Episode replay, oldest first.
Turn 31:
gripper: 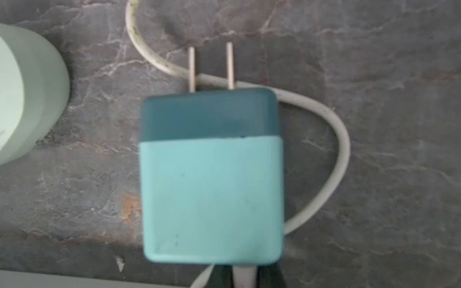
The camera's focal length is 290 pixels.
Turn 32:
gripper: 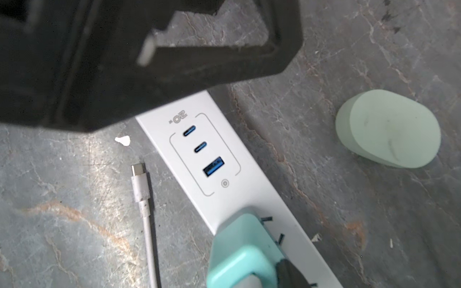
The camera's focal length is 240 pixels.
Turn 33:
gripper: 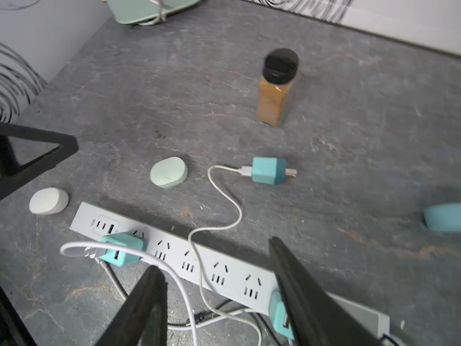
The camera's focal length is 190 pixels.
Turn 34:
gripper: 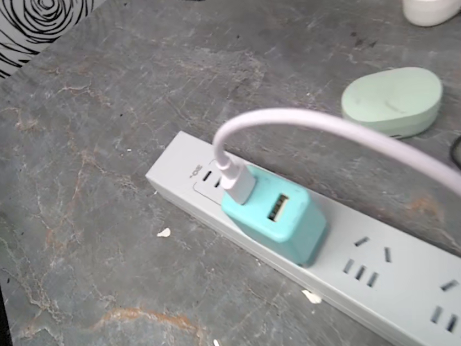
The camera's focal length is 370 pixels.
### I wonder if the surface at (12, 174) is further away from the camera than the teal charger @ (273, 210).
yes

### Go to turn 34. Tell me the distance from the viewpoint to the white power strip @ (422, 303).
around 7.0 inches

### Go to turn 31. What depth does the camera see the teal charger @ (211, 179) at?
around 3.4 inches

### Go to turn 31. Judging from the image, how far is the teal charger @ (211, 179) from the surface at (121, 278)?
around 3.2 inches

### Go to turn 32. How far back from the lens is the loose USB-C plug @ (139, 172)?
around 6.3 inches

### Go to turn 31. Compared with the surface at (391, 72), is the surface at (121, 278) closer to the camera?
no

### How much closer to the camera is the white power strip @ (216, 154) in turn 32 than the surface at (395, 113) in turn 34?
4.0 inches

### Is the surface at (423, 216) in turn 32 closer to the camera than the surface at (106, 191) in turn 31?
no

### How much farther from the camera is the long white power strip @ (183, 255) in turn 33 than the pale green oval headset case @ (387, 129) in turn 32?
3.3 inches

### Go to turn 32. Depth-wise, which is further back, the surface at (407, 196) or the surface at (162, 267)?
the surface at (407, 196)

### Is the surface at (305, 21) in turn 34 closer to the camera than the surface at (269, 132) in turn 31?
no

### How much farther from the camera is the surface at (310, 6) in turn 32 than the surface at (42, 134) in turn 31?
1.7 inches

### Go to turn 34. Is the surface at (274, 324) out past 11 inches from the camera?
no

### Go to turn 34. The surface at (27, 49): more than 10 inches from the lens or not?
yes

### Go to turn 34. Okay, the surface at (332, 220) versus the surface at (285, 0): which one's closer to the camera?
the surface at (332, 220)

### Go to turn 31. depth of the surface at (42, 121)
around 5.1 inches

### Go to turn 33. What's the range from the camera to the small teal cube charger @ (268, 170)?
around 11.6 inches

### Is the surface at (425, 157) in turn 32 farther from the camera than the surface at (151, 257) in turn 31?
yes

